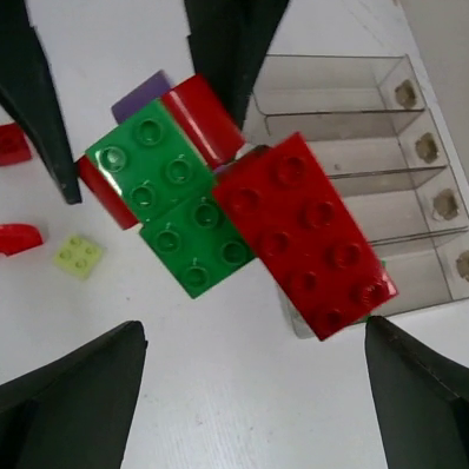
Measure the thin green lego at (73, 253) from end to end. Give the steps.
Actual size ≈ 3.5 cm
Edge pixels: (61, 245), (93, 267)
Size in pixels = √((93 − 61)² + (267 − 245)²) = 39 px
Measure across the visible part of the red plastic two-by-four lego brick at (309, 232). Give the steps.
Actual size ≈ 3.0 cm
Edge pixels: (264, 261), (346, 209)
Size in pixels = √((346 − 264)² + (261 − 209)²) = 97 px
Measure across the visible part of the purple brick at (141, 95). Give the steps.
Actual size ≈ 3.3 cm
Edge pixels: (113, 115), (168, 78)
Size in pixels = √((168 − 113)² + (115 − 78)²) = 66 px
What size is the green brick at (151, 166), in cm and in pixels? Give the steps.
Actual size ≈ 3.2 cm
Edge pixels: (121, 125), (177, 202)
Size in pixels = √((177 − 121)² + (202 − 125)²) = 95 px
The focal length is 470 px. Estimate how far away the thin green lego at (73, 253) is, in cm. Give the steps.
Distance from the camera = focal length × actual size / size in pixels = 470 × 3.5 / 39 = 42.2 cm
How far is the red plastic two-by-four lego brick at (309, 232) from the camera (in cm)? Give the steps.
Distance from the camera = focal length × actual size / size in pixels = 470 × 3.0 / 97 = 14.5 cm
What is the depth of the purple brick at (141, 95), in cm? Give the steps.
Distance from the camera = focal length × actual size / size in pixels = 470 × 3.3 / 66 = 23.5 cm
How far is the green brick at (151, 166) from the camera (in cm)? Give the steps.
Distance from the camera = focal length × actual size / size in pixels = 470 × 3.2 / 95 = 15.8 cm
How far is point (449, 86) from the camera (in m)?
0.656
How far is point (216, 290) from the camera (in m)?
0.482
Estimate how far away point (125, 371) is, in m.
0.130
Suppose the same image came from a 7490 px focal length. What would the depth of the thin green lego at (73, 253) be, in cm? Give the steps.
Distance from the camera = focal length × actual size / size in pixels = 7490 × 3.5 / 39 = 672.2 cm
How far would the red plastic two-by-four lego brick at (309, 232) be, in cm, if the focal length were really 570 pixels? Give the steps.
Distance from the camera = focal length × actual size / size in pixels = 570 × 3.0 / 97 = 17.6 cm
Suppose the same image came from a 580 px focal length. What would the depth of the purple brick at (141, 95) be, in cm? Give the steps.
Distance from the camera = focal length × actual size / size in pixels = 580 × 3.3 / 66 = 29.0 cm
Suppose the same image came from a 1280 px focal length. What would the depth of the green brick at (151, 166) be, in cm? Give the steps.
Distance from the camera = focal length × actual size / size in pixels = 1280 × 3.2 / 95 = 43.1 cm
